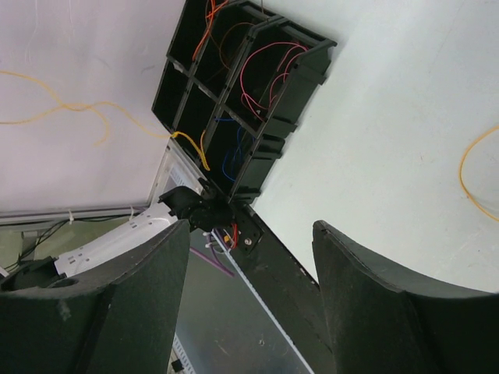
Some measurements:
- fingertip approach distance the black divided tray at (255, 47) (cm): 41.9
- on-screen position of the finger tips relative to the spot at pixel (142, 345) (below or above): above
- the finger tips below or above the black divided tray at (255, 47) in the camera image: below
